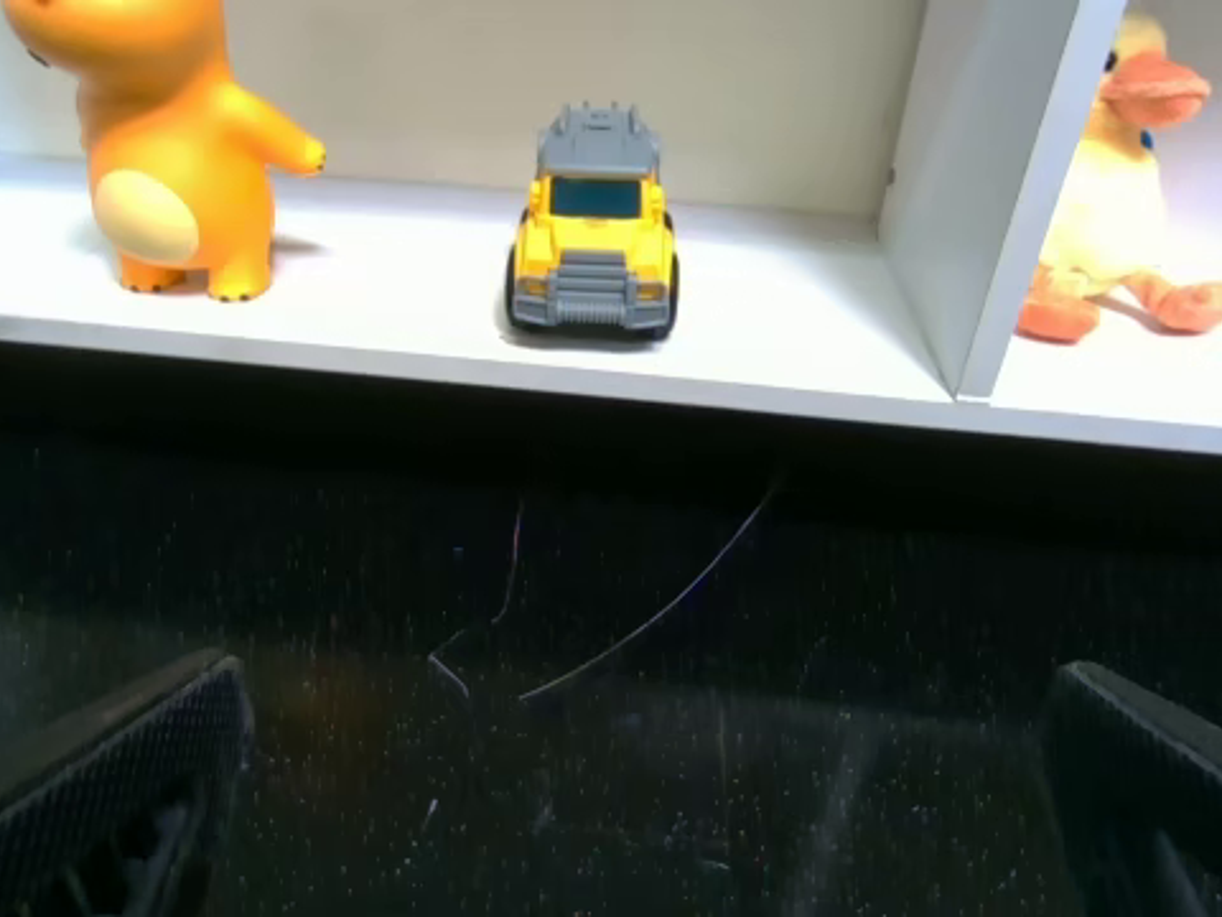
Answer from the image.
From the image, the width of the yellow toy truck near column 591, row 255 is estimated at 2.1 inches.
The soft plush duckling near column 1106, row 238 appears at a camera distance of 13.1 inches.
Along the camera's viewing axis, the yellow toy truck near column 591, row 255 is 11.3 inches out.
